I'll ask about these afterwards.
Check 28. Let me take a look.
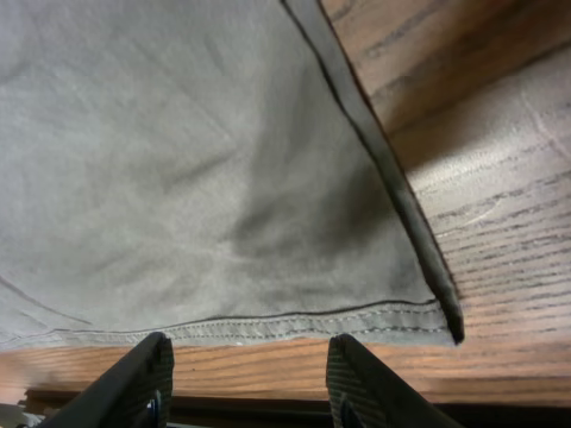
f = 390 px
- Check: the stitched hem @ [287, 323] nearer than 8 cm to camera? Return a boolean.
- False
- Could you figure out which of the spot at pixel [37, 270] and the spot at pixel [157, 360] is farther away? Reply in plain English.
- The spot at pixel [37, 270] sits farther back.
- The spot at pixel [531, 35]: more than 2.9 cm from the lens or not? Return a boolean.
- True
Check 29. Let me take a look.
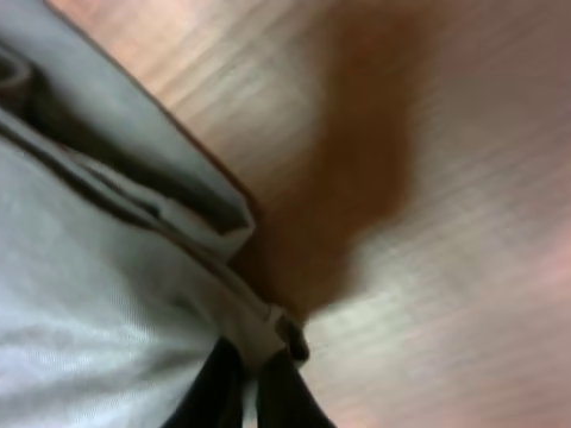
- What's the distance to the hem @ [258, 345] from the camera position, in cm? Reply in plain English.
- Roughly 8.6 cm.
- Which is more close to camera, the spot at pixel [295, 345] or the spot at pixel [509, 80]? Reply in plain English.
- It looks like the spot at pixel [509, 80] is nearer.
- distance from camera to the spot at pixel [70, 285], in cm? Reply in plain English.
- 9.8 cm, roughly.
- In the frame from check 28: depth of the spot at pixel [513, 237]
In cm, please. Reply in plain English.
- Around 10.2 cm.
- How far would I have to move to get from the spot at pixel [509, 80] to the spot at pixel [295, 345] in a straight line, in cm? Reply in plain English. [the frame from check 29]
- ~7.4 cm
